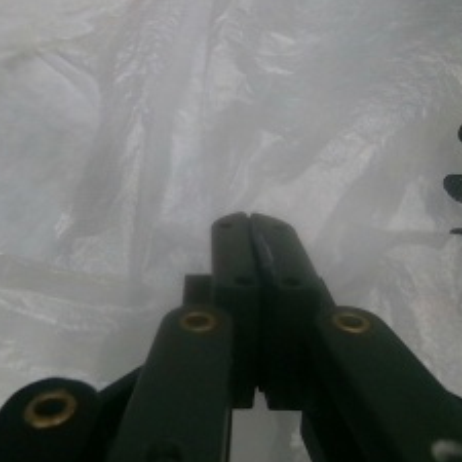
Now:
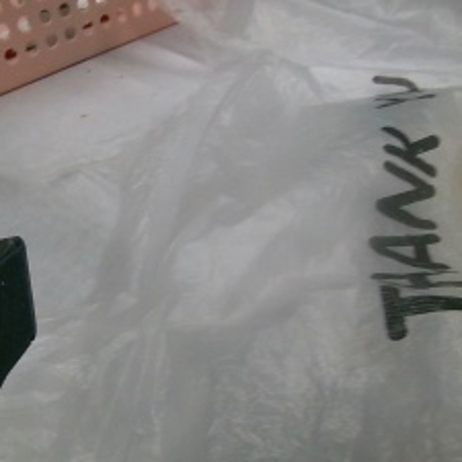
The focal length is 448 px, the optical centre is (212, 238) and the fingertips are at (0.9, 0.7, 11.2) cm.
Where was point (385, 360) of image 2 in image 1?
out of view
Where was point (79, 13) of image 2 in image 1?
out of view
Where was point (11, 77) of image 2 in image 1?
out of view
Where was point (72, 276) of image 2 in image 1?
[47, 194]
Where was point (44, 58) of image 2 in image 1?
out of view
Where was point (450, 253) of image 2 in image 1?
out of view
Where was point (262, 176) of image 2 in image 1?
[306, 93]
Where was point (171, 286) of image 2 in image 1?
[191, 231]
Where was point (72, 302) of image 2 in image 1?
[47, 235]
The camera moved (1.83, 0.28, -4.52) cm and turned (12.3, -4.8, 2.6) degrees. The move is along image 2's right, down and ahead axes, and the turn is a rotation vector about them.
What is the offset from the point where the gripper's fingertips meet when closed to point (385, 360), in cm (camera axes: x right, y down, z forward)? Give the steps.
Same point in image 1: out of view, so can't triangulate
Estimated depth ≈ 13.5 cm
Right of the camera = (x − centre x) × depth ÷ focal length = (385 − 212) × 13.5 ÷ 448 = 5.2 cm
Down from the camera = (y − centre y) × depth ÷ focal length = (360 − 238) × 13.5 ÷ 448 = 3.7 cm
From the fingertips = (right, down, depth) − fingertips = (5.2, 3.7, 13.5) − (0.9, 0.7, 11.2) = (4.3, 3.0, 2.3) cm
Between the fingers? no
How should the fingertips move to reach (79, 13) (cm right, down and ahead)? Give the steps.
Same point in image 1: out of view, so can't triangulate
Estimated depth ≈ 30.1 cm
Right of the camera ≈ -9.1 cm
Down from the camera ≈ -15.2 cm
From the fingertips = (right, down, depth) − fingertips = (-9.1, -15.2, 30.1) − (0.9, 0.7, 11.2) = (-10.0, -15.9, 18.9) cm
Between the fingers? no
